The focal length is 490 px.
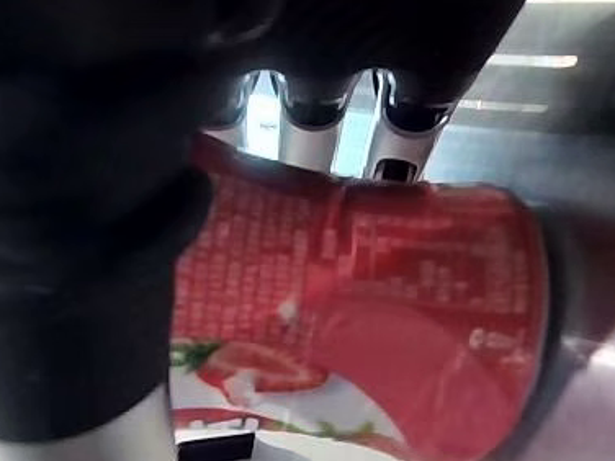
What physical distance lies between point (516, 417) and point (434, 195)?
0.054m

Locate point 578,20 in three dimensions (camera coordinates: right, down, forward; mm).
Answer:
(64, -50, 142)

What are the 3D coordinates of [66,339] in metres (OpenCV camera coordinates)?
(-0.030, 0.013, 0.056)

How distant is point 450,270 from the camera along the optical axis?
0.112 m

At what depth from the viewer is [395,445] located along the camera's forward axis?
0.114 metres

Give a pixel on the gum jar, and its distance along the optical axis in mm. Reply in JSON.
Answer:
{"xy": [381, 314], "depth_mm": 107}

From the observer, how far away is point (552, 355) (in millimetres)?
121

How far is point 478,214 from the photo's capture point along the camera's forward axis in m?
0.119

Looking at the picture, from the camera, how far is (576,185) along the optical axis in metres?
0.129

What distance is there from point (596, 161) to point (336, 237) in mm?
61

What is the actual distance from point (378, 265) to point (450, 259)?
0.63 inches

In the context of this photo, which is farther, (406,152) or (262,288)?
(406,152)

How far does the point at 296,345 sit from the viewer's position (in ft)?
0.346

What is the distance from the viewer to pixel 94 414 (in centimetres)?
6.3

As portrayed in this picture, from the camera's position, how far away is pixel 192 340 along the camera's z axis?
0.103m
